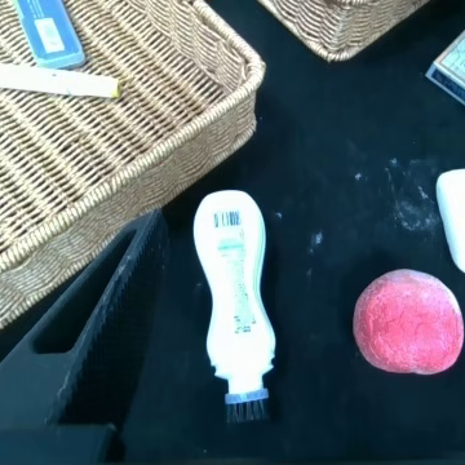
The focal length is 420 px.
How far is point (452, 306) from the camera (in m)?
0.25
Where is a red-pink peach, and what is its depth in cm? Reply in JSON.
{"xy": [408, 320], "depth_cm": 24.3}
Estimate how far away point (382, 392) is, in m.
0.29
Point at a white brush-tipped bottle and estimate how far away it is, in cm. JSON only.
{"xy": [234, 304], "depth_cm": 26.0}
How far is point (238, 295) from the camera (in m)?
0.26
